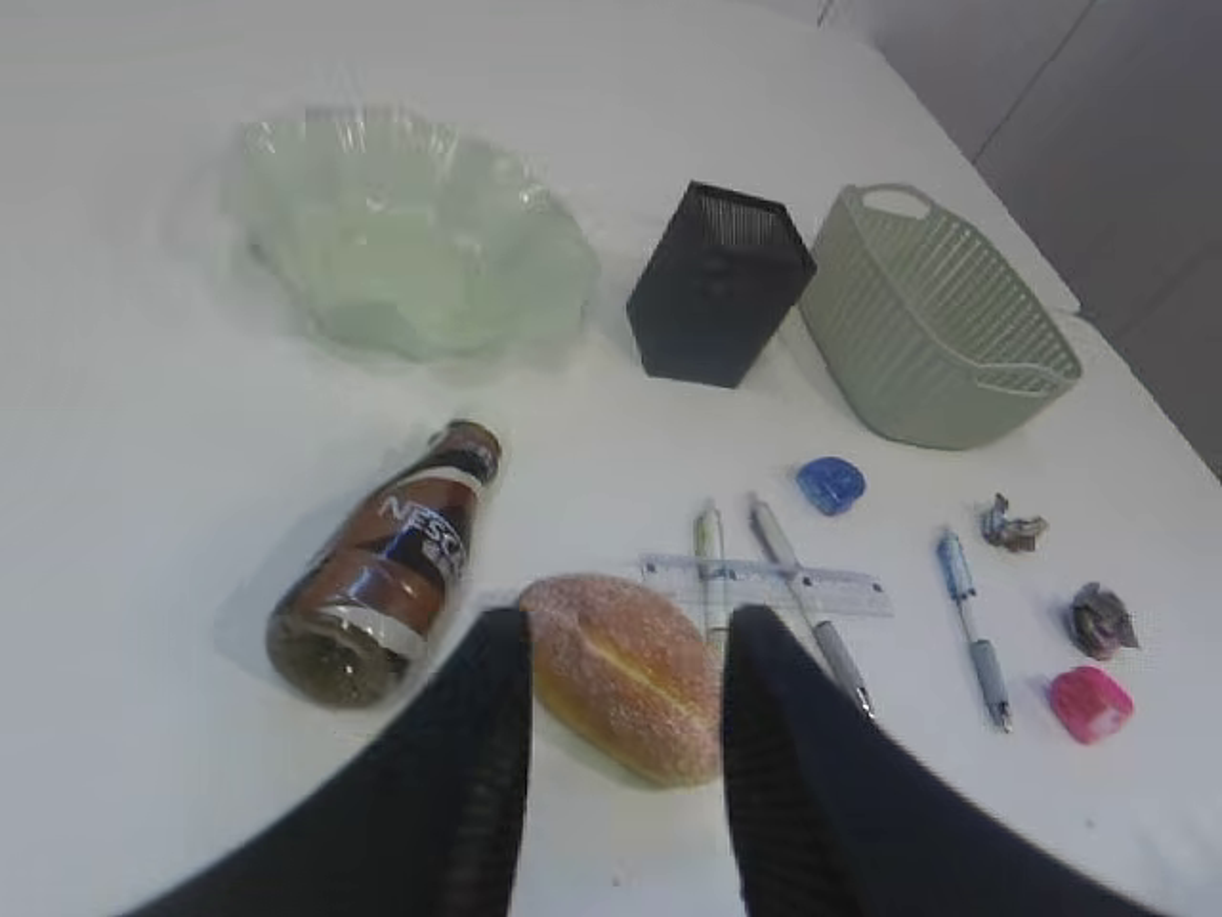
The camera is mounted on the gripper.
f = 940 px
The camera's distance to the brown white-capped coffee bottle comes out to 14.0 in.
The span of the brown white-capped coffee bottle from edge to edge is 2.0 in.
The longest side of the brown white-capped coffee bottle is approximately 5.8 in.
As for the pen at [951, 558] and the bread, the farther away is the pen.
